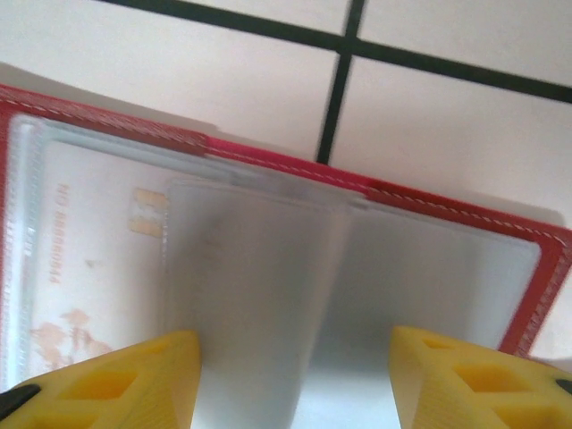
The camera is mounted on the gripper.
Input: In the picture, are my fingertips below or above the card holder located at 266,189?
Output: Below
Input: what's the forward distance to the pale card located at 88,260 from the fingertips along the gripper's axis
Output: Approximately 0.7 cm
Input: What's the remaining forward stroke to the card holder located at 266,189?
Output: Approximately 1.3 cm
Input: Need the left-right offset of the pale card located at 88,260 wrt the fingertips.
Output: Left by 5.2 cm
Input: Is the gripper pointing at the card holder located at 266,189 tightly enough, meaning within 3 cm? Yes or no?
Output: No
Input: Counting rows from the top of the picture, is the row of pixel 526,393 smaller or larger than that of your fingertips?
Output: Larger
